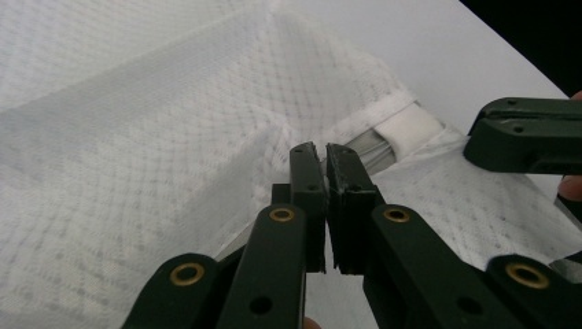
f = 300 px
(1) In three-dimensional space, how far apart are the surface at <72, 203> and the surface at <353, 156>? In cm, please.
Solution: 10.3
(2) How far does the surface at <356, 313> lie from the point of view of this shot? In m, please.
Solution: 0.141
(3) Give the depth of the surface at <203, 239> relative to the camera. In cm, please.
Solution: 11.4
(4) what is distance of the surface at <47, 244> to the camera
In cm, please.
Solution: 11.0
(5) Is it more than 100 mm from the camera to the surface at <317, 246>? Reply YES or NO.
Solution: NO.
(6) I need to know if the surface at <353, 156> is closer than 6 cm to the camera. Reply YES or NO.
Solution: NO.
